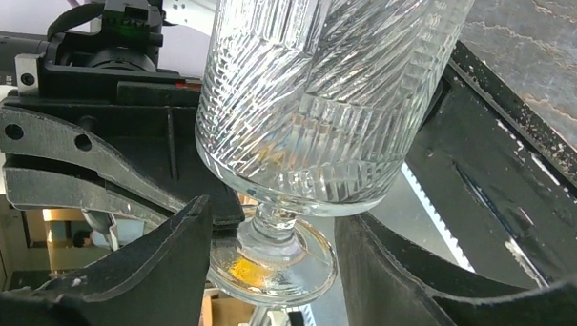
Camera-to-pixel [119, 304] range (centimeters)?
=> 6.2 cm
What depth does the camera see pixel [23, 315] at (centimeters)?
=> 4.3 cm
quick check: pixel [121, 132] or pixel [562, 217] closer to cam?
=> pixel [121, 132]
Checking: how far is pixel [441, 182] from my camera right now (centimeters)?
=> 43.3 cm
